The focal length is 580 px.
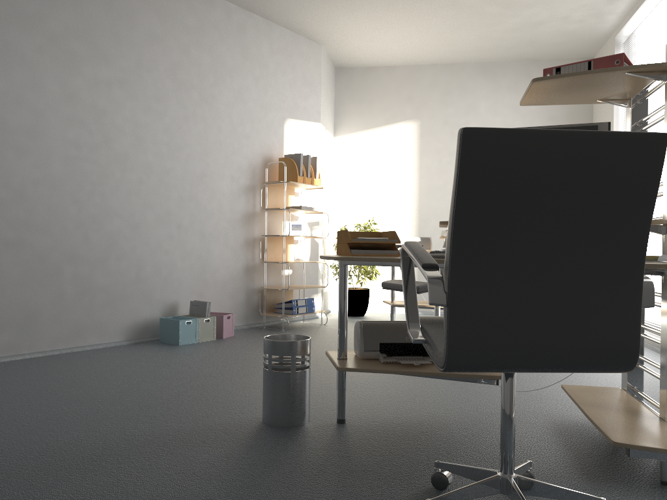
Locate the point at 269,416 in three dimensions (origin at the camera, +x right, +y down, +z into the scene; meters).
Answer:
(-0.27, 0.71, 2.47)

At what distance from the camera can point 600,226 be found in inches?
54.7

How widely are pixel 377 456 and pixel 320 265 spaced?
435 centimetres

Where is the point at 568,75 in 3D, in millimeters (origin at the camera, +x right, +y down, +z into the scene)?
(931, -691, 2289)

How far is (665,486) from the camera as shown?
189cm

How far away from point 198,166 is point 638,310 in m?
4.14

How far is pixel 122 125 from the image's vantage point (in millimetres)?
4413

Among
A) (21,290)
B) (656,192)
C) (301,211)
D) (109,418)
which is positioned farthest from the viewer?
(301,211)

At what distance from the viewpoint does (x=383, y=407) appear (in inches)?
110

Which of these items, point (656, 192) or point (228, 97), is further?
point (228, 97)

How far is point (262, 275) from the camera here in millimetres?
5648

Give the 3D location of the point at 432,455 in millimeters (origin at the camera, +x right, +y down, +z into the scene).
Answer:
(366, 763, 2144)

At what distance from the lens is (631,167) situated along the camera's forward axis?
1349 millimetres

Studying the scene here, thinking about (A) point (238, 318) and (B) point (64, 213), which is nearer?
(B) point (64, 213)

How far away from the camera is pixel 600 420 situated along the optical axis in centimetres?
215

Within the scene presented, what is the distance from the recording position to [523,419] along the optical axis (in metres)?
2.62

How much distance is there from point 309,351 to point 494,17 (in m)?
4.33

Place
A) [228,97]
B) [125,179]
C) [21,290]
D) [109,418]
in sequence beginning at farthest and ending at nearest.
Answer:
[228,97] > [125,179] > [21,290] > [109,418]

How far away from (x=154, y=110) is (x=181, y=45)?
64 centimetres

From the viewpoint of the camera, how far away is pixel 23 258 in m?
3.84

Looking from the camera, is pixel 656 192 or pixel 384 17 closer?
pixel 656 192

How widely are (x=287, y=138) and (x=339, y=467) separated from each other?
4.36 metres

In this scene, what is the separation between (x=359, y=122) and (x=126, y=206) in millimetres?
3467
